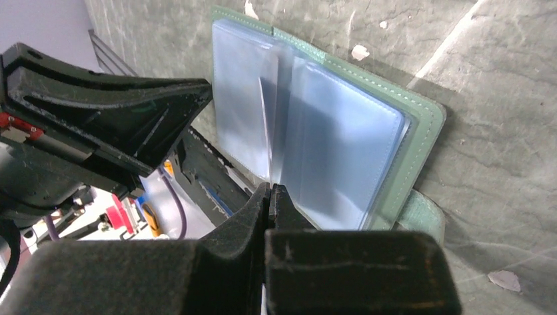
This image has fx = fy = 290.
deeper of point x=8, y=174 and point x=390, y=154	Point x=8, y=174
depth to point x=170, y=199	538 millimeters
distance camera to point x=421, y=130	107 millimeters
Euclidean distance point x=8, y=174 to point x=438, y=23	234 millimeters
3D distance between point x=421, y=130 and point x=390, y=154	16 millimeters
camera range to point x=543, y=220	91 millimeters
